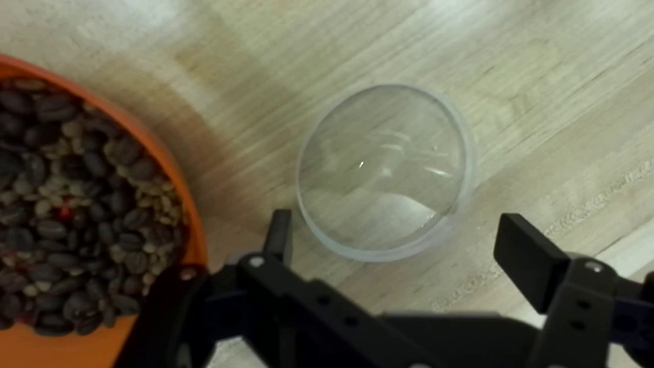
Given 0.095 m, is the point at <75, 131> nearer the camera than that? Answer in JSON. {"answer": false}
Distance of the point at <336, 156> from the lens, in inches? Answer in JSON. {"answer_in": 6.1}
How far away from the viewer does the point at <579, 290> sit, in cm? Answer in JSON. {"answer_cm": 9.5}
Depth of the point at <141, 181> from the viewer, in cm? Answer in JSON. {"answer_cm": 13.5}
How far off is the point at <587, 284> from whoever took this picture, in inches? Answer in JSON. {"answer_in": 4.1}
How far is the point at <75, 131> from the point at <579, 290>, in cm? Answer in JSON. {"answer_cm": 16.1}
